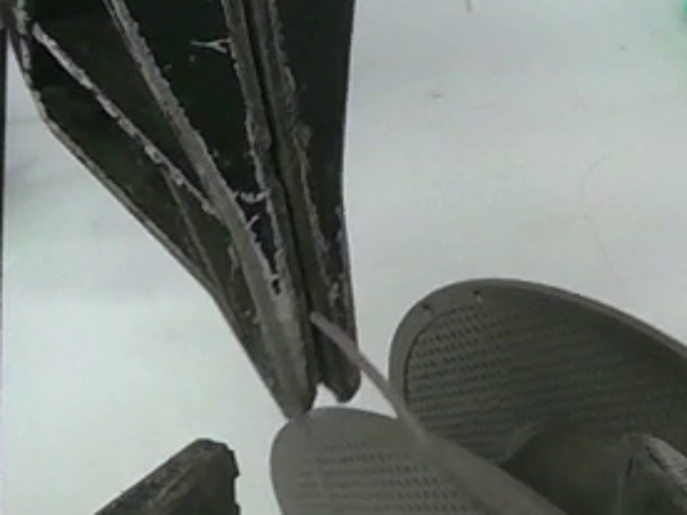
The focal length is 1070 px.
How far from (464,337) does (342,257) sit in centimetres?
12.5

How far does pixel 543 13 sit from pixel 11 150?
32.8 cm

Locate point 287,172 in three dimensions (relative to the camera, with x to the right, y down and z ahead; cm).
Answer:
(-0.8, -1.3, 17.0)

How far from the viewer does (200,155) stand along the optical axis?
0.544 feet

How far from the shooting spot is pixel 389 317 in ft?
1.725

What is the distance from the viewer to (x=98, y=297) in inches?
20.97

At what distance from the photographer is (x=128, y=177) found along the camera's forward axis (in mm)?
198

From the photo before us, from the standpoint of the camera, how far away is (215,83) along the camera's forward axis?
0.527 feet

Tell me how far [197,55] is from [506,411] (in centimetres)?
17.4

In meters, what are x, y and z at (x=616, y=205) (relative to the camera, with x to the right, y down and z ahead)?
(0.149, -0.028, 0.576)

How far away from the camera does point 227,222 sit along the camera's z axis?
17.4 cm

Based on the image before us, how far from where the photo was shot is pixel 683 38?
66.3 cm

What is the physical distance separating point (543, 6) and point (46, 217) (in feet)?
1.089

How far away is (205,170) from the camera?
0.169 metres

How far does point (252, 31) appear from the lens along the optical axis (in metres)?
0.160

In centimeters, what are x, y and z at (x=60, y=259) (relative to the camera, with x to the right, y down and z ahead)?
(-13.9, 0.2, 54.6)

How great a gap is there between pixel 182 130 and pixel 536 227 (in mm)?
419
